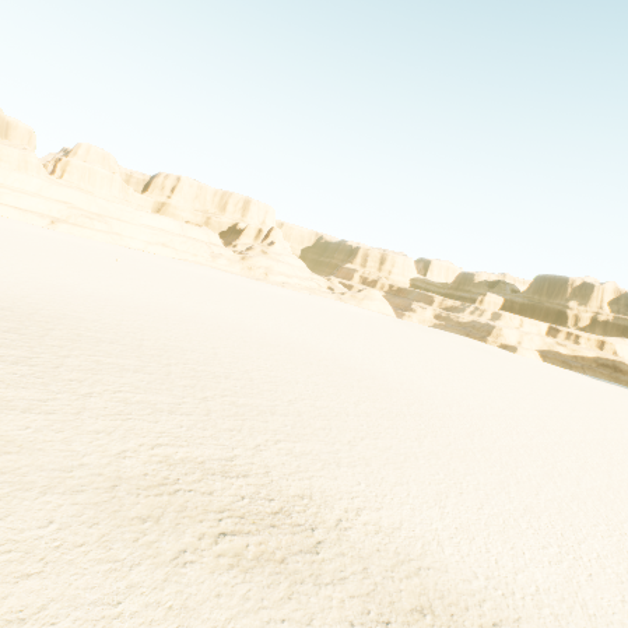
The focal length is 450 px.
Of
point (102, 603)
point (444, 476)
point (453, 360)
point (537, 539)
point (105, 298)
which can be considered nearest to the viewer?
point (102, 603)

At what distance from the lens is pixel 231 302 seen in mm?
46554

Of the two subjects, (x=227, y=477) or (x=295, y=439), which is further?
(x=295, y=439)

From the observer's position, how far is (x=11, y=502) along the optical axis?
8.27 meters

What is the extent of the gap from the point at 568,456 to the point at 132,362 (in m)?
20.3

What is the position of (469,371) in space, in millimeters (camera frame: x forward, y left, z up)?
(44215, -15513, -5619)

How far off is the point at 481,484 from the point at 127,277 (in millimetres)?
38121

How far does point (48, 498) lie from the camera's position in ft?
28.3

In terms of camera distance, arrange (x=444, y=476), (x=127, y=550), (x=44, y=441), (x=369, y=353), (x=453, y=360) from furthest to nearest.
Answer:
1. (x=453, y=360)
2. (x=369, y=353)
3. (x=444, y=476)
4. (x=44, y=441)
5. (x=127, y=550)

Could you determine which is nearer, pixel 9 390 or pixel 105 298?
pixel 9 390

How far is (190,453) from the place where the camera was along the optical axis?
11.7 metres

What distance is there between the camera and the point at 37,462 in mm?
9651

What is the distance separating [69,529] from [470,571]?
310 inches

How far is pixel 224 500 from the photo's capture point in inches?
396

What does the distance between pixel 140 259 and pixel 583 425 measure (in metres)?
62.7

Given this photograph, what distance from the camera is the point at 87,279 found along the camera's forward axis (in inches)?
1412

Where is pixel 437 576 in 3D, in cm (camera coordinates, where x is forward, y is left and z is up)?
(931, -251, -526)

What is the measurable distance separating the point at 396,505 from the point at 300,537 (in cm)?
349

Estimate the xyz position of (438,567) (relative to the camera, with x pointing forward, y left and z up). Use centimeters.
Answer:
(965, -263, -527)

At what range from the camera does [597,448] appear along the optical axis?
82.7 ft

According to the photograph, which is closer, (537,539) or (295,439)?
(537,539)

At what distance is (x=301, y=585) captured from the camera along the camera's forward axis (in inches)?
318

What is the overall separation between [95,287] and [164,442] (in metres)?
24.7
